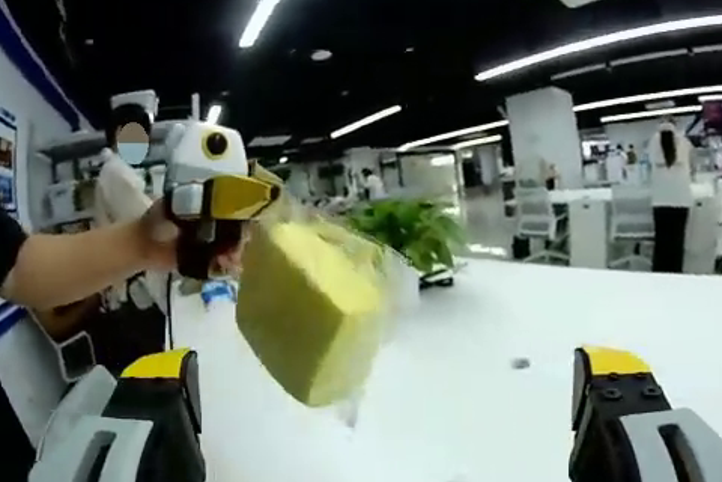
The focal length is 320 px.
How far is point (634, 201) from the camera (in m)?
2.30
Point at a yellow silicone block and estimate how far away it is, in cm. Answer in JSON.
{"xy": [310, 306], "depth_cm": 13.1}
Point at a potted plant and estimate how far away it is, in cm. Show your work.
Position in the image: (417, 228)
Edge pixels: (379, 201), (454, 263)
Apparent span = √((454 - 379)² + (263 - 201)²) = 97 px
Physical span ≈ 26.9 cm
Distance = focal length · physical span / apparent span = 320 · 26.9 / 97 = 88.7 cm
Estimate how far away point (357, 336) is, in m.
0.13
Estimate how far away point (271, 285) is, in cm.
14.8
